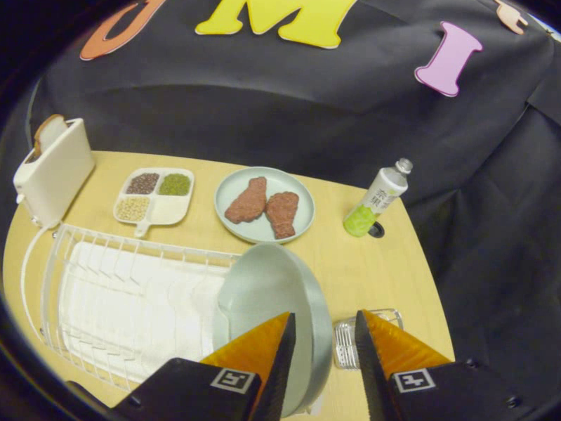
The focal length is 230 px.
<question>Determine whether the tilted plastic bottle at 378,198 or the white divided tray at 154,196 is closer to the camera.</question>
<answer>Should be the tilted plastic bottle.</answer>
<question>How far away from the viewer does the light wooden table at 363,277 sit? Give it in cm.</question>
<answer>Around 40.3 cm.</answer>
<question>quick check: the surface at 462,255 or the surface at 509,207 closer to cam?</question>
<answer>Looks like the surface at 509,207.</answer>
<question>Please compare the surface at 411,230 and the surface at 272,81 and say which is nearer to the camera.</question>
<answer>Pretty sure it's the surface at 272,81.</answer>
